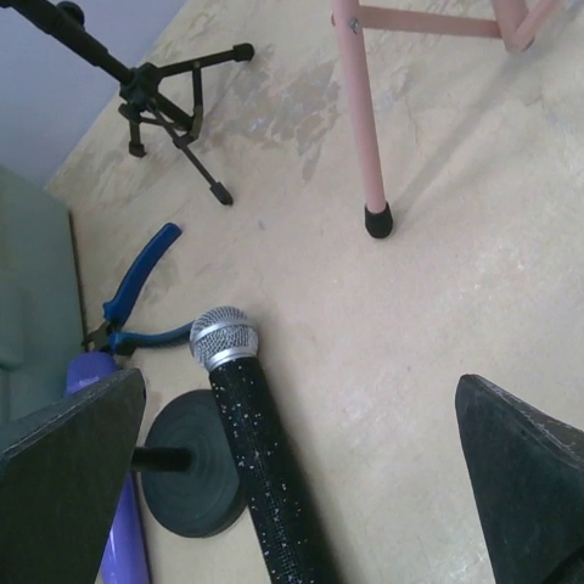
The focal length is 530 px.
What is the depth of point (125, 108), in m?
0.45
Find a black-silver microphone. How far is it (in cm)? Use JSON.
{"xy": [223, 333], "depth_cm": 37.5}
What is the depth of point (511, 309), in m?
0.32
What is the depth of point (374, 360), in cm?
35.9
